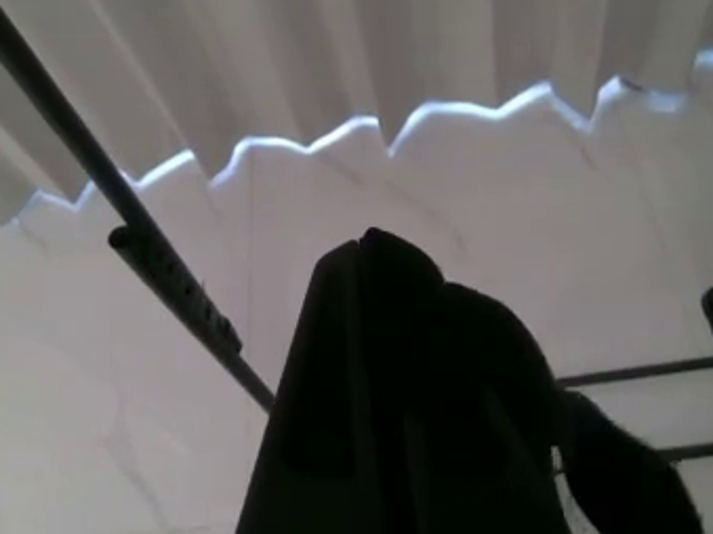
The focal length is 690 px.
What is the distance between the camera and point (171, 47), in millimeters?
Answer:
Estimated at 1296 mm.
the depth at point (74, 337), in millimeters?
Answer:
That's 1405 mm.
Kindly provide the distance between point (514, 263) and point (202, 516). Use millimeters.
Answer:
Somewhere around 739 mm.
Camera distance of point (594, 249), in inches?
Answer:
The camera is 51.8 in from point (594, 249).
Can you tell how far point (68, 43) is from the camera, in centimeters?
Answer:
126.2 cm, roughly.
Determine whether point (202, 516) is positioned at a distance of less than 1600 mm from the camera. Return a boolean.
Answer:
true
